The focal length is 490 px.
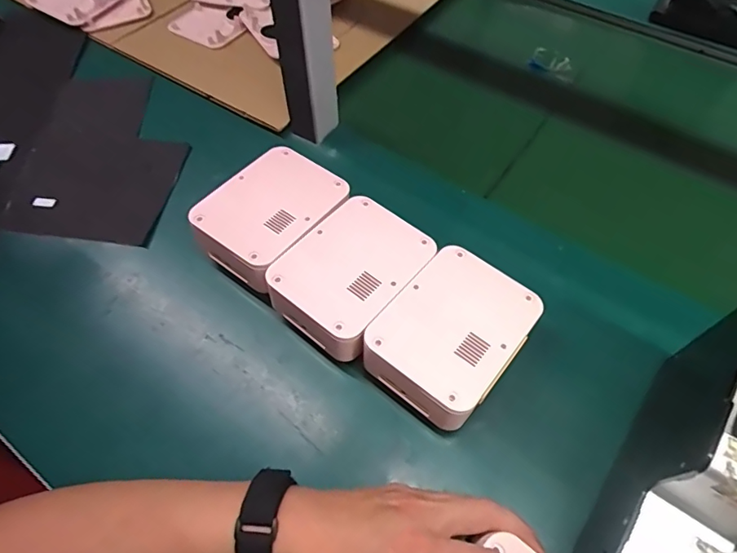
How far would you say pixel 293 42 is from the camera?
18.03 inches

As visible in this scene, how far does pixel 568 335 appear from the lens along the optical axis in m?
0.440

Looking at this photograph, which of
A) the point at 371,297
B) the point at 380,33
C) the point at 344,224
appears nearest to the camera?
the point at 371,297

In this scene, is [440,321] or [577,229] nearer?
[440,321]

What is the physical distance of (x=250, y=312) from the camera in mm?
450

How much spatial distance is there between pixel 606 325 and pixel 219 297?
1.163 feet

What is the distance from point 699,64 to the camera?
720 mm

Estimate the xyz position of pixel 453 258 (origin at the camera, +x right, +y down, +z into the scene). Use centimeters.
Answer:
(7.2, -1.5, 41.8)

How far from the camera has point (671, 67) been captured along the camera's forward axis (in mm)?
740

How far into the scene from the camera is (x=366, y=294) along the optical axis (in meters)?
0.398

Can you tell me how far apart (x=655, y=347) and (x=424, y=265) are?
21.5 centimetres

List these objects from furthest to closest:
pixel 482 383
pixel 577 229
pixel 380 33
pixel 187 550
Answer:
pixel 380 33 > pixel 577 229 > pixel 482 383 > pixel 187 550

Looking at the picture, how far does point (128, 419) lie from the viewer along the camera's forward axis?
417 mm

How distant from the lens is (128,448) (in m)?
0.402

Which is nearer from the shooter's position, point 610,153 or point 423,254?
point 423,254

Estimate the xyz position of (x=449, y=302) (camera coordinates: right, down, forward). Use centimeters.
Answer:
(6.5, 2.1, 39.3)

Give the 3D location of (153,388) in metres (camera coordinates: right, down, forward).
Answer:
(-0.187, 0.098, 0.428)

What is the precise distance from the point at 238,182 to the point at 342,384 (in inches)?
8.24

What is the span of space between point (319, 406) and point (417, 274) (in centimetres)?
13.8

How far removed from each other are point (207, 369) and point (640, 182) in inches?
20.25

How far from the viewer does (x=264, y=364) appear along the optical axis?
1.412ft

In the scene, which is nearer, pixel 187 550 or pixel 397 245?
pixel 187 550

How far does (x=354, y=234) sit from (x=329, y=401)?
5.68 inches
